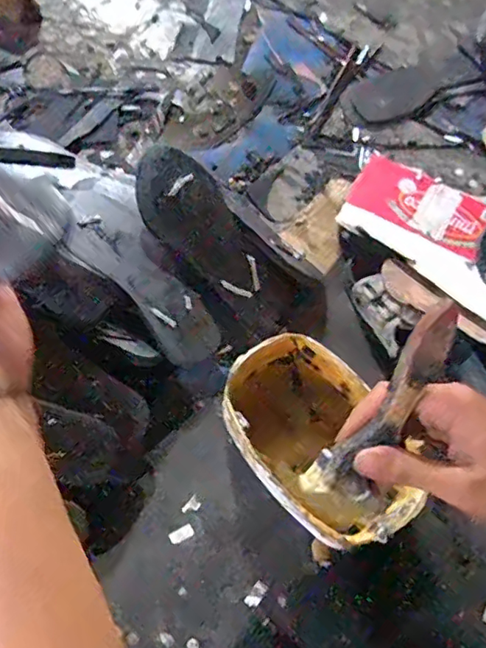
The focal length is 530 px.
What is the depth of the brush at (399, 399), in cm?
33.0
